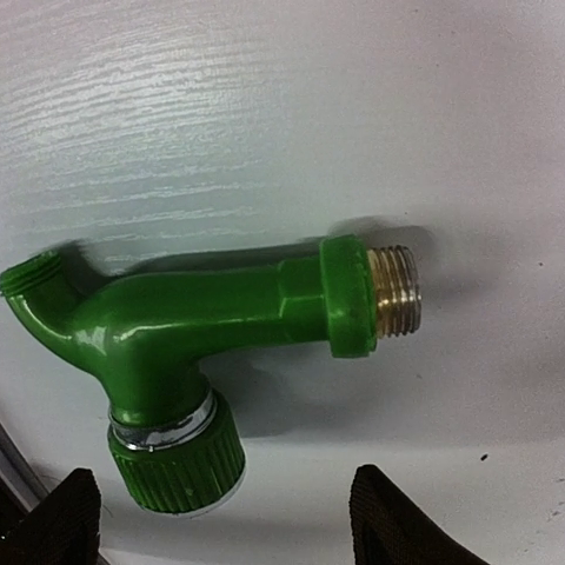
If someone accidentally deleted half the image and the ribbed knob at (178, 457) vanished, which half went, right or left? left
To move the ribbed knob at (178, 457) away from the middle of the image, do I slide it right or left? left
